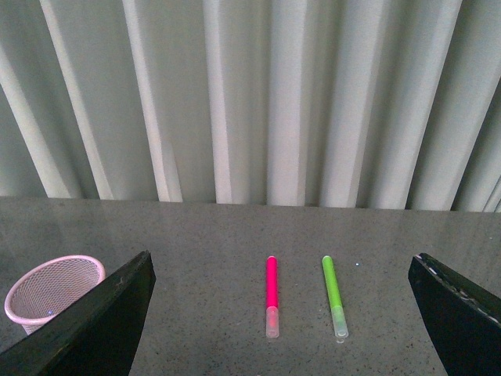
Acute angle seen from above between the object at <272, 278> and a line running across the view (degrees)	87°
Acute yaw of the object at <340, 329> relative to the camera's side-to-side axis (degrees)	87°
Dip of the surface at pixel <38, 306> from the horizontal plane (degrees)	78°
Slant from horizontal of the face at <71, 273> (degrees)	69°
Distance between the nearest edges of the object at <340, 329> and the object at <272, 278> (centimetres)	6.9 cm
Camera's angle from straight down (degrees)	61°
